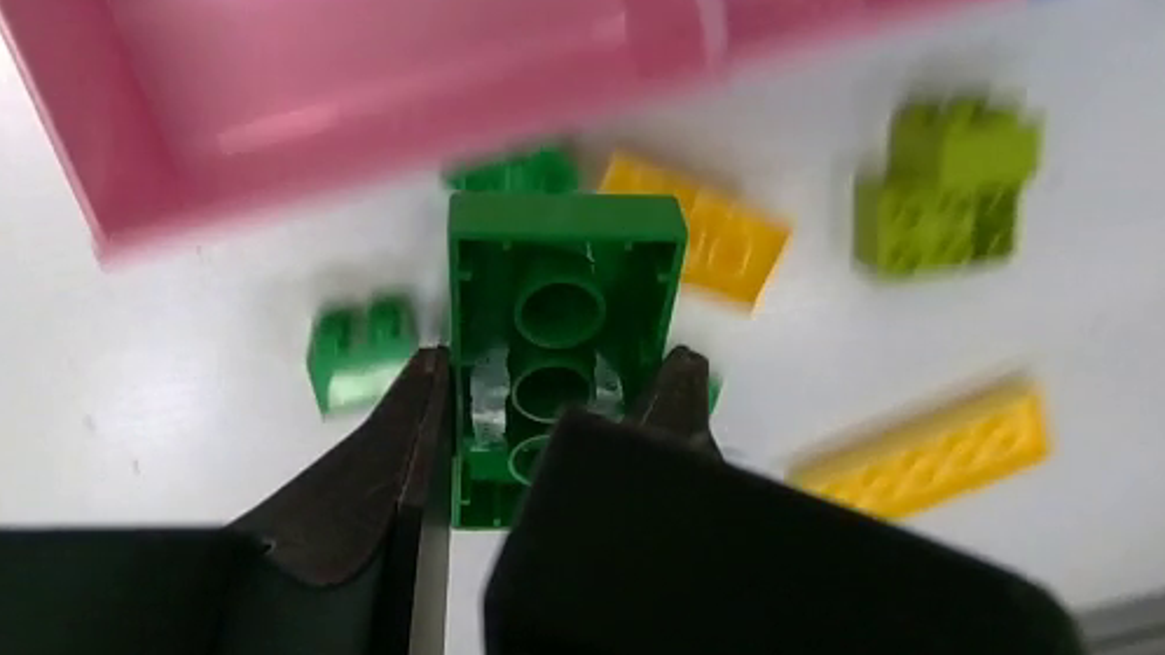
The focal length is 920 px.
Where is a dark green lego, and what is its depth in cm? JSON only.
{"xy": [359, 347], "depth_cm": 27.4}
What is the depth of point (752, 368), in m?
0.323
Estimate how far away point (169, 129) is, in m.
0.266
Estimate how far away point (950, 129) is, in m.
0.270
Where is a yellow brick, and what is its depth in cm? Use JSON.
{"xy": [911, 464], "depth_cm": 33.5}
